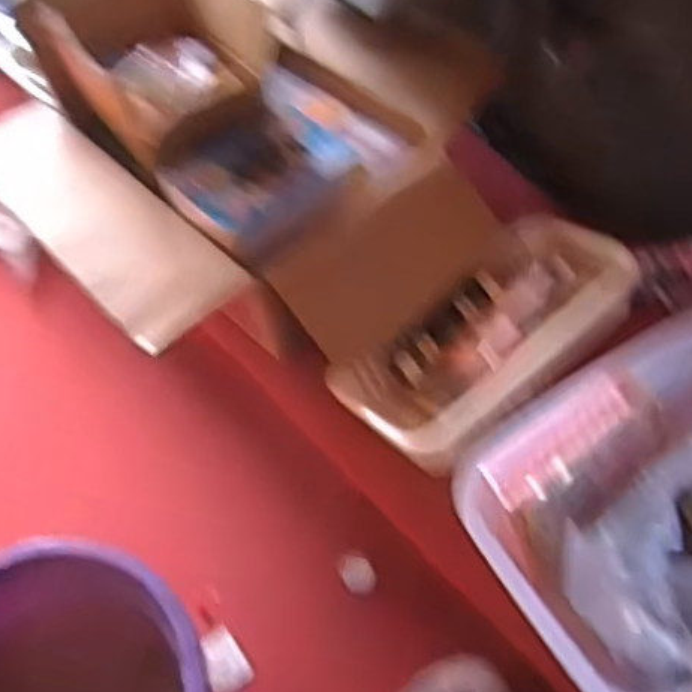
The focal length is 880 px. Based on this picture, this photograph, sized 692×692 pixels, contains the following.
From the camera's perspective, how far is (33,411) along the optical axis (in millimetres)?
1022

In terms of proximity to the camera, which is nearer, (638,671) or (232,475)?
(638,671)

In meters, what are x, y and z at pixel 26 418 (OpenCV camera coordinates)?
(-0.368, 0.081, 1.018)

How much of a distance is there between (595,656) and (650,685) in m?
0.04

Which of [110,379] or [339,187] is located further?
[110,379]

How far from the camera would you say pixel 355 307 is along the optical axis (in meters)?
0.75

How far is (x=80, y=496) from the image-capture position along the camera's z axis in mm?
955

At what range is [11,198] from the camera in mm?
800

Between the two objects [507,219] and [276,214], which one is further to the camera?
[507,219]

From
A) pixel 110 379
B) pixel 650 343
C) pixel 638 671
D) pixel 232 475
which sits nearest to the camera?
pixel 638 671

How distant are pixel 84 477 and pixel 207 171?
1.278 feet

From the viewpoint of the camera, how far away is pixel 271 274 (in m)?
0.73

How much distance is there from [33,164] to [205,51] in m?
0.20

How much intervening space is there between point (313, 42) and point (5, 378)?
0.54 m

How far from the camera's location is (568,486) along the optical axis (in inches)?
25.00

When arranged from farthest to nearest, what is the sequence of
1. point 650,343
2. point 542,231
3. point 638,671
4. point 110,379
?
point 110,379 > point 542,231 > point 650,343 > point 638,671

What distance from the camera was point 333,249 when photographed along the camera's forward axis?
747 mm

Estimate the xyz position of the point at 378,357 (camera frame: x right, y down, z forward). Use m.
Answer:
(0.027, 0.008, 0.758)

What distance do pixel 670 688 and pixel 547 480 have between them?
0.14 meters

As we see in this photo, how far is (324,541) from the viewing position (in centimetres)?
87.0

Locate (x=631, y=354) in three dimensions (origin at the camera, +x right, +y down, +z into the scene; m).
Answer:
(0.231, 0.005, 0.720)

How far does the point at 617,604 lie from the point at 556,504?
3.09 inches

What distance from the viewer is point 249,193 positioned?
74.1cm
